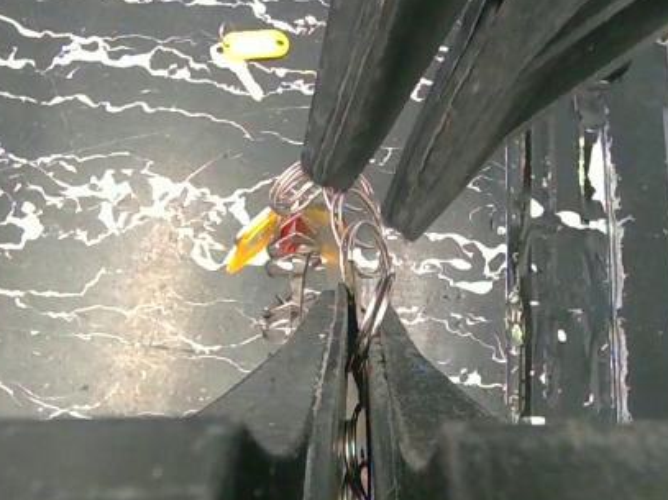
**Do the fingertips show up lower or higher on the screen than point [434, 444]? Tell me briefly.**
The fingertips are higher in the image.

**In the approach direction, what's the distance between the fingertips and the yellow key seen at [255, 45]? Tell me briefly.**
Around 32.4 cm to go.

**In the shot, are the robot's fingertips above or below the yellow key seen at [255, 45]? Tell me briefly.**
In the shot, the robot's fingertips are below the yellow key seen at [255, 45].

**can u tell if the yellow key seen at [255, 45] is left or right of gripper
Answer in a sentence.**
It's left for the yellow key seen at [255, 45].

